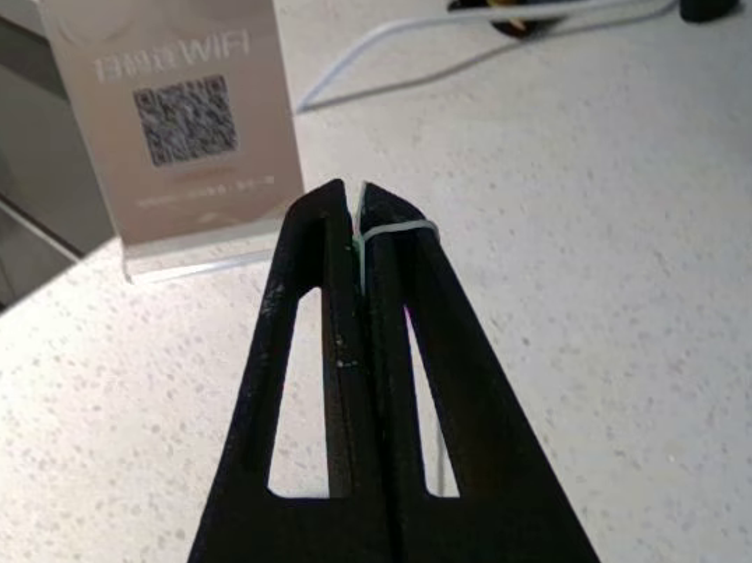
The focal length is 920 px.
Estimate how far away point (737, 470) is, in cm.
33.2
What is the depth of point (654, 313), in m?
0.391
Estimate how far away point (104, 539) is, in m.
0.344
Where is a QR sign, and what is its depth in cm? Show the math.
Location: (176, 106)
Endpoints: (141, 130), (232, 113)
Span in the image = √((232 - 141)² + (130 - 113)²) = 93 px
Actual span ≈ 4.2 cm
Depth = focal length · actual span / span in the image = 920 · 4.2 / 93 = 41.5 cm
